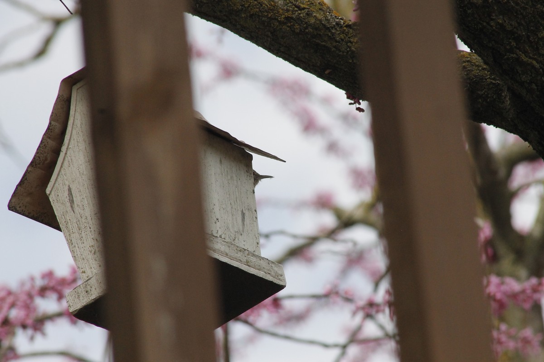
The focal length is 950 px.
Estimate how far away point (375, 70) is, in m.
0.594
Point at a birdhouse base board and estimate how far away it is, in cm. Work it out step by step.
Pixel: (231, 278)
Endpoints: (68, 302), (282, 272)
Size in pixels = √((282 - 68)² + (302 - 272)²) = 216 px
Physical size ≈ 19.0 cm
Distance from the camera = focal length · physical size / size in pixels = 950 · 19.0 / 216 = 83.6 cm
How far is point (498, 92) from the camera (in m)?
0.872
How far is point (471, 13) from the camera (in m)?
0.813
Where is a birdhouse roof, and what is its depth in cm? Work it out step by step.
Pixel: (51, 152)
Endpoints: (22, 174), (277, 157)
Size in pixels = √((277 - 22)² + (174 - 157)²) = 256 px
Physical size ≈ 24.0 cm
Distance from the camera = focal length · physical size / size in pixels = 950 · 24.0 / 256 = 89.1 cm
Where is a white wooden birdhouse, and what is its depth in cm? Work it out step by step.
Pixel: (78, 207)
Endpoints: (30, 164), (282, 269)
Size in pixels = √((282 - 30)² + (269 - 164)²) = 273 px
Physical size ≈ 25.1 cm
Distance from the camera = focal length · physical size / size in pixels = 950 · 25.1 / 273 = 87.3 cm
